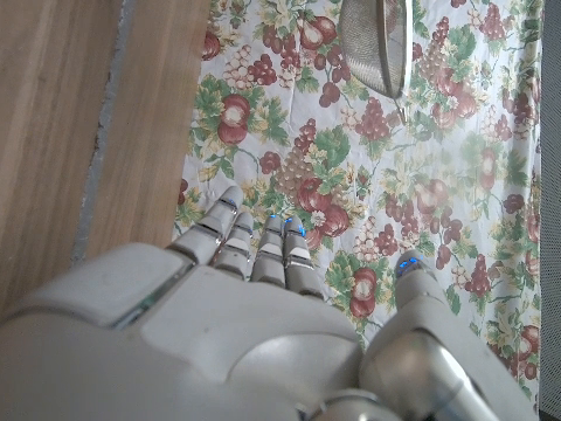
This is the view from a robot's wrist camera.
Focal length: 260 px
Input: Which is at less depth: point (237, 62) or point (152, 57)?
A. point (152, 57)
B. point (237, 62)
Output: A.
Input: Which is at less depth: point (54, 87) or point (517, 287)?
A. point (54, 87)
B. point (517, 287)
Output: A.
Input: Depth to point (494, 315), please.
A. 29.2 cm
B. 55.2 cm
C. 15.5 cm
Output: B.
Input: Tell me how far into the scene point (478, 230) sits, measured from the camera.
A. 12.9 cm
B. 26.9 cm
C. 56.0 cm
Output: C.
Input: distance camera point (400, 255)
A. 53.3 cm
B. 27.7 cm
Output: A.
